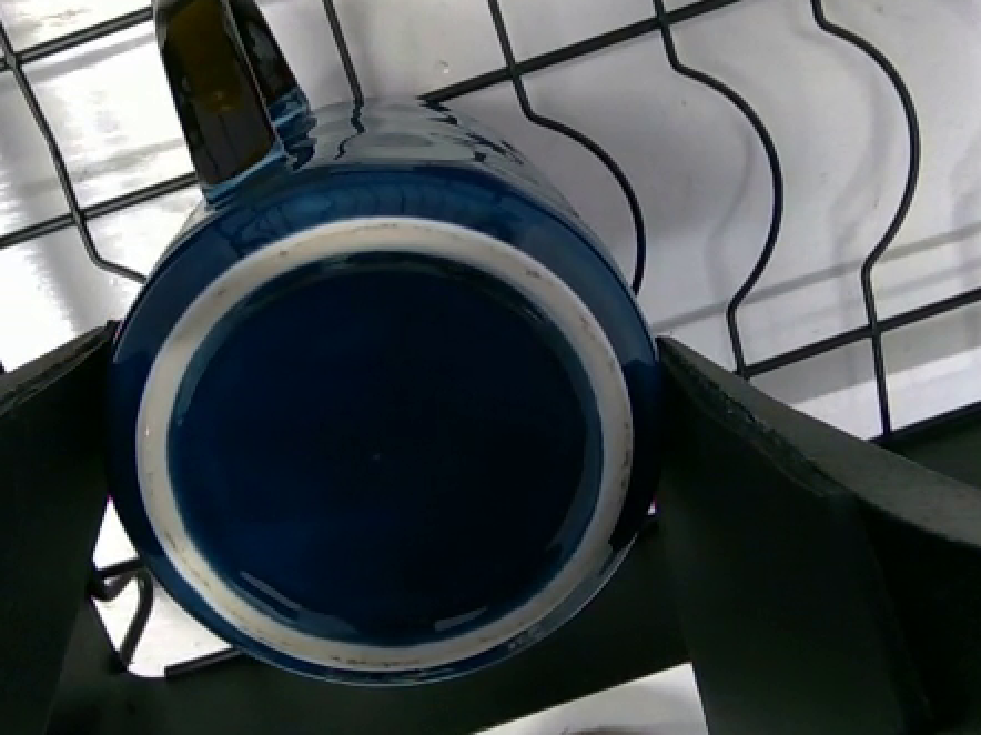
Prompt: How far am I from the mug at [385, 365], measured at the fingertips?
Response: Around 2.9 centimeters, I'd say.

